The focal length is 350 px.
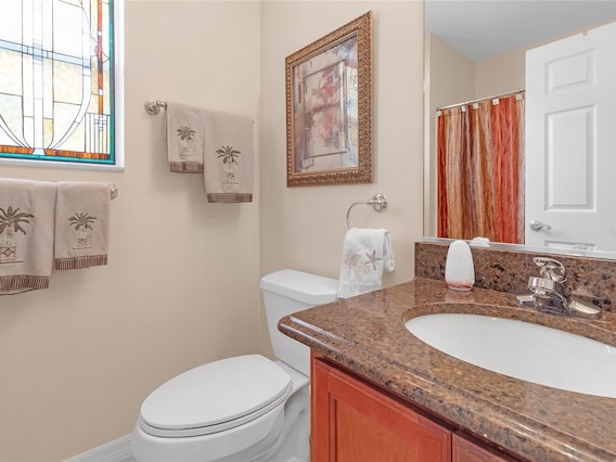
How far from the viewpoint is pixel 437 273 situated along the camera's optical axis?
43.9 inches

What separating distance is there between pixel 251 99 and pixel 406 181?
103cm

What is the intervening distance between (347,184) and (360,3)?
688 mm

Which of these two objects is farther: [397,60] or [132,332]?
[132,332]

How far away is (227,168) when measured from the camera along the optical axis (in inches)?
64.3

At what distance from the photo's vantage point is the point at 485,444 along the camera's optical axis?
0.45m

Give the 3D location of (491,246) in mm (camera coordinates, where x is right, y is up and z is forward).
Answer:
(529, -45, 1015)

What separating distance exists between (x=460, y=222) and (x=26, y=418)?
1.69m

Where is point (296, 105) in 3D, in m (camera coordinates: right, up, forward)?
(-0.05, 0.59, 1.63)

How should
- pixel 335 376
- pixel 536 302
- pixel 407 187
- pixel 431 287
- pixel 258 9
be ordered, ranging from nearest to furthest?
1. pixel 335 376
2. pixel 536 302
3. pixel 431 287
4. pixel 407 187
5. pixel 258 9

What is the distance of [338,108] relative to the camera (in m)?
1.44

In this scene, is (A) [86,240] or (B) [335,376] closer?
(B) [335,376]

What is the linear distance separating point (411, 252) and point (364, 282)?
0.64ft

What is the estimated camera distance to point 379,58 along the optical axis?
1288mm

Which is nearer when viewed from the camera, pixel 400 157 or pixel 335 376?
pixel 335 376

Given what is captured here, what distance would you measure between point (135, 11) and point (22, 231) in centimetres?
100

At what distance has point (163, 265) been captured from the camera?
5.17ft

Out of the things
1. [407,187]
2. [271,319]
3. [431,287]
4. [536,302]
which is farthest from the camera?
[271,319]

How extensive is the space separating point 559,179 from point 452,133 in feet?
1.08

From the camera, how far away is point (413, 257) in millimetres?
1207

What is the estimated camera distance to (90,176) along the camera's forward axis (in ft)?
4.51

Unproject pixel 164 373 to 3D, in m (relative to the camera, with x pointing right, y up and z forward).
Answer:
(-0.67, -0.66, 1.60)

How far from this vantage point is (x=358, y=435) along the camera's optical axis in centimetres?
61
